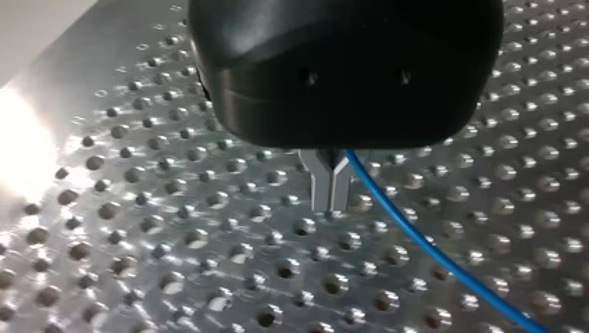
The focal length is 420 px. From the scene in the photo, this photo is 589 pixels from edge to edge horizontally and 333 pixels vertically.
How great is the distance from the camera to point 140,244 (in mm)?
172

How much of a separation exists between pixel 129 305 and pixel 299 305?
63mm

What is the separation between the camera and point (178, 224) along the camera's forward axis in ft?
0.59

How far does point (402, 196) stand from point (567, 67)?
5.68 inches

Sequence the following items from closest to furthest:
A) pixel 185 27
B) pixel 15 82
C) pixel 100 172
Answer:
1. pixel 100 172
2. pixel 15 82
3. pixel 185 27

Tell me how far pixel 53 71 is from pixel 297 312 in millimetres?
183

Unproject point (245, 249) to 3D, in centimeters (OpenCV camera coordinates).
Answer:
(-2.2, 2.9, 17.3)

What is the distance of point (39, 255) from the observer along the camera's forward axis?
16.8 centimetres

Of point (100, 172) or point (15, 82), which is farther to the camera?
point (15, 82)

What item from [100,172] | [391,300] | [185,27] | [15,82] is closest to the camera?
[391,300]

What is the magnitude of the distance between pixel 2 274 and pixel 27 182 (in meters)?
0.04

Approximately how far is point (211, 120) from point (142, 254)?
76 mm

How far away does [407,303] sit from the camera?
0.16 metres

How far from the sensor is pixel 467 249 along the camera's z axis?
0.18 meters

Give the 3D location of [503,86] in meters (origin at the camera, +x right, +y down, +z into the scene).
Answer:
(0.113, -0.052, 0.235)

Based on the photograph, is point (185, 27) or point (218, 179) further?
point (185, 27)

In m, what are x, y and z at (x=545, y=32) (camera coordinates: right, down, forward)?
(0.154, -0.092, 0.265)

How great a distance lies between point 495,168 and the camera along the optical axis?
0.663 feet

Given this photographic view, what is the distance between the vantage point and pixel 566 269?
174mm

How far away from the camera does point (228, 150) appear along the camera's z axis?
0.20 metres

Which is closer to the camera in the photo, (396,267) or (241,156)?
(396,267)

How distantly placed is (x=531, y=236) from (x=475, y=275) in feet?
0.11

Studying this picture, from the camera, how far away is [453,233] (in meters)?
0.18
